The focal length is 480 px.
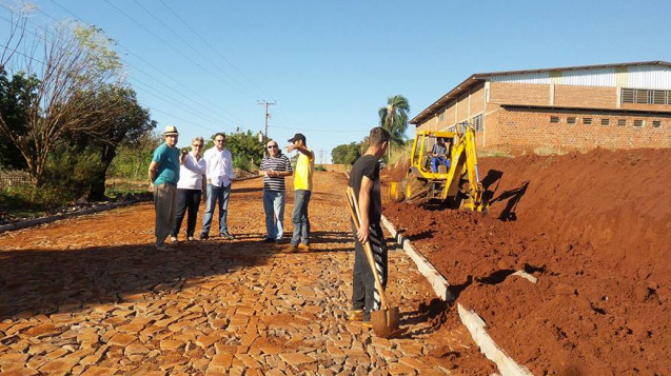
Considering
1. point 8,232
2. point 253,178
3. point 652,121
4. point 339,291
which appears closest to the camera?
point 339,291

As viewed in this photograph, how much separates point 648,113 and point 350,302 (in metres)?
30.9

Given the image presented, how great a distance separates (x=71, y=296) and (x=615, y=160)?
971cm

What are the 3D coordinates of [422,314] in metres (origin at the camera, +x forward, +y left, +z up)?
(5.00, -0.90, -1.31)

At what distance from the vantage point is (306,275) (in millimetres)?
6308

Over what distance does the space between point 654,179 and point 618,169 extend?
1496 millimetres

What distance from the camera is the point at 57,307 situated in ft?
15.1

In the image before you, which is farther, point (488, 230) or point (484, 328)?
point (488, 230)

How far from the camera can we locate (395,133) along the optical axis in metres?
68.0

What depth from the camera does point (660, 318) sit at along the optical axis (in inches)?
165

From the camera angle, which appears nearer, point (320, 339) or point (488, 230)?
point (320, 339)

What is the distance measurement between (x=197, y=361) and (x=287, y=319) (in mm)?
1185

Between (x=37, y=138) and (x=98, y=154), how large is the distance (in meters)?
2.06

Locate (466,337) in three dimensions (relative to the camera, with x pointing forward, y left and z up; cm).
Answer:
(439, -118, -136)

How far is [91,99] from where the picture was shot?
17.3 meters

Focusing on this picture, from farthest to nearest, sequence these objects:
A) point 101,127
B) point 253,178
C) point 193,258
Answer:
1. point 253,178
2. point 101,127
3. point 193,258

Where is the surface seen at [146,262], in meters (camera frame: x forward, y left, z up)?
(6.64, 2.62, -1.04)

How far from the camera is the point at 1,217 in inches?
424

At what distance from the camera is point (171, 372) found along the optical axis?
3372 mm

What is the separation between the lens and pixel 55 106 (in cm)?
1573

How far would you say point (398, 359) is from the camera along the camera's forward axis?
3847 mm

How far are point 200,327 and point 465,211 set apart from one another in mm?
8631
